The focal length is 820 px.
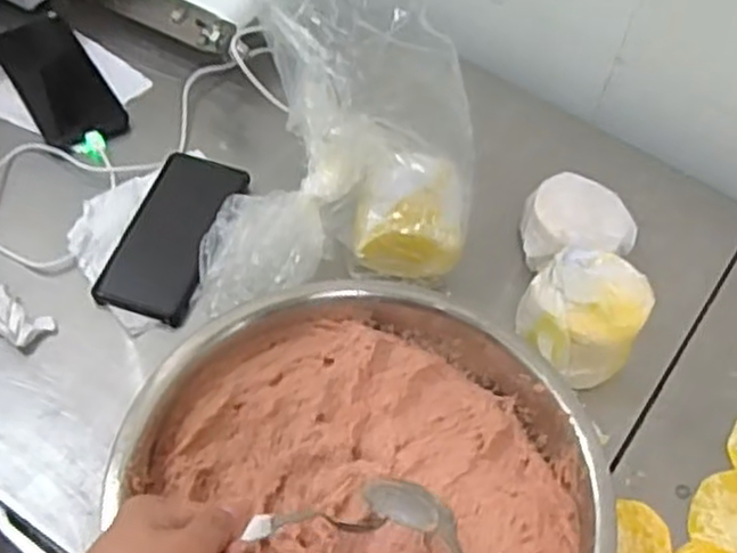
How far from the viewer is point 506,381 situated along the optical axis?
0.546 meters

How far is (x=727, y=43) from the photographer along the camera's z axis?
760mm

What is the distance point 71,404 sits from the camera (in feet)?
2.051

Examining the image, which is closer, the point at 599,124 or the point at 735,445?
the point at 735,445

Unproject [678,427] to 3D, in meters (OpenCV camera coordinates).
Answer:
(0.244, 0.120, 0.635)

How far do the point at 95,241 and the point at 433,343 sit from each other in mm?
311

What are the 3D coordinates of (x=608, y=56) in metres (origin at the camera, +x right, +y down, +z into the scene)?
(0.233, -0.209, 0.818)

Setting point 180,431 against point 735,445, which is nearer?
point 180,431

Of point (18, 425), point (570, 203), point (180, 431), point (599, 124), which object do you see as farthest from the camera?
point (599, 124)

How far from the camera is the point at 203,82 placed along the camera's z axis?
0.813 m

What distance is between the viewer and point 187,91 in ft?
2.626

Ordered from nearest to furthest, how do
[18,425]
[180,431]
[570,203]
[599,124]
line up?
1. [180,431]
2. [18,425]
3. [570,203]
4. [599,124]

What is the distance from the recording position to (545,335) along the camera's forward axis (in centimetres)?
61.0

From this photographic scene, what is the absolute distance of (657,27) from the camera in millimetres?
780

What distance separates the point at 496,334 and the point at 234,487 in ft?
0.636

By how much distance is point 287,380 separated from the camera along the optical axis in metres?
0.533

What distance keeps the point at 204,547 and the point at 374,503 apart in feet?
0.282

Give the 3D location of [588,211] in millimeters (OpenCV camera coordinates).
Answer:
(189, -53, 713)

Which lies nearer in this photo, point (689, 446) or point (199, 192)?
point (689, 446)

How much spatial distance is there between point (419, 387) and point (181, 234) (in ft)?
0.839

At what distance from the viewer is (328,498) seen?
403 mm

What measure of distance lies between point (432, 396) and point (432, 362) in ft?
0.078

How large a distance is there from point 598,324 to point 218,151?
414mm
